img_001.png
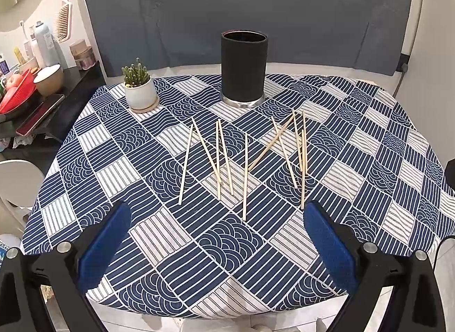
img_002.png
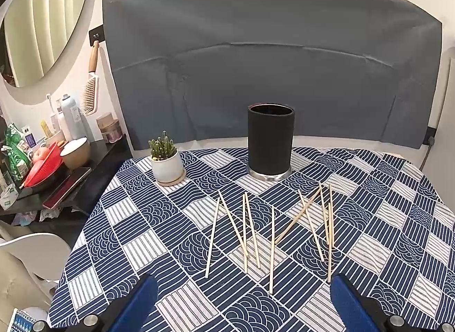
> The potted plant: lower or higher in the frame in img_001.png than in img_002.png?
higher
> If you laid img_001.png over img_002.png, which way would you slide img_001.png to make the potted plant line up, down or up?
down
